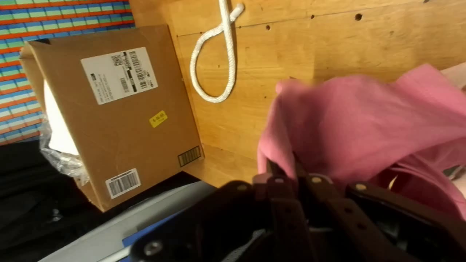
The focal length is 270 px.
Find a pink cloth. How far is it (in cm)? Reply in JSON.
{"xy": [359, 126], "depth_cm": 16.8}
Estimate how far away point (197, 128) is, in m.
0.78
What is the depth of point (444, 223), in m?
0.10
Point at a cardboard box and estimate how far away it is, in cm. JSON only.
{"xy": [123, 103], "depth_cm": 63.1}
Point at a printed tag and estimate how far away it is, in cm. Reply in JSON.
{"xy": [157, 119], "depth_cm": 69.4}
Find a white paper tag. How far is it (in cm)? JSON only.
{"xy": [118, 71], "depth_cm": 61.6}
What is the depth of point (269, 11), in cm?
46.4
